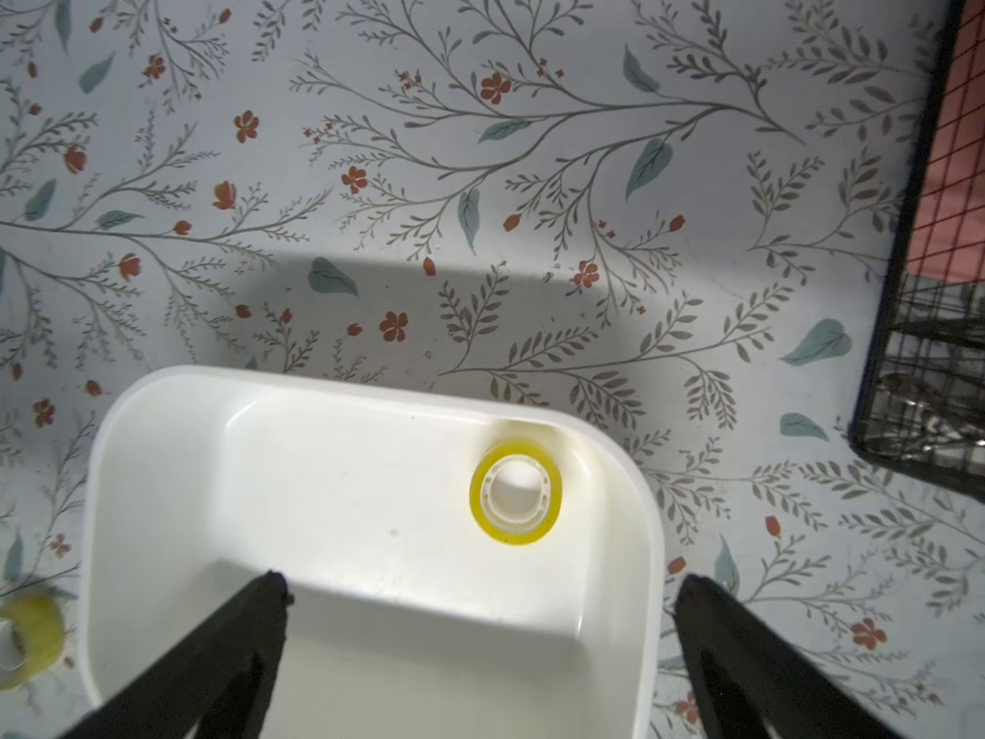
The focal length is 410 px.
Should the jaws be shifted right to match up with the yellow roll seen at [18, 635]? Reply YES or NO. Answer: NO.
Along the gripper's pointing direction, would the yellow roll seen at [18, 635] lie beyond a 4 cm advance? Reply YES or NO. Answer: YES.
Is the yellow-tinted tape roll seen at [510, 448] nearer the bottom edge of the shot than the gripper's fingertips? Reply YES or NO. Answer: NO.
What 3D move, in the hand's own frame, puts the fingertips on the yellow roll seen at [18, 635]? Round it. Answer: Move 0.29 m left, 0.16 m down and 0.09 m forward.
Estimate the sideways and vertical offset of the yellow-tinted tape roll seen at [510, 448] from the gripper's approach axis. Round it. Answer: Shift 0.01 m right and 0.04 m down.
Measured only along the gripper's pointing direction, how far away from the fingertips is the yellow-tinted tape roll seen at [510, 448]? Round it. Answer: Roughly 0.10 m ahead of the tips.
